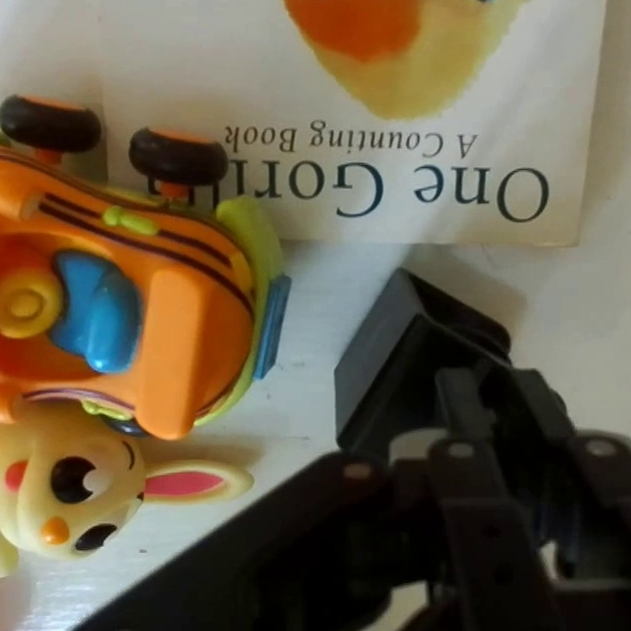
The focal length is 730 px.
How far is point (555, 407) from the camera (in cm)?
14.6
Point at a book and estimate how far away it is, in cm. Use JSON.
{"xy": [439, 108], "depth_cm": 23.3}
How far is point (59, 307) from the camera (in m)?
0.206
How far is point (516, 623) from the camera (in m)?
0.079
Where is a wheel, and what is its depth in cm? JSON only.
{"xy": [180, 157], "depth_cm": 20.9}
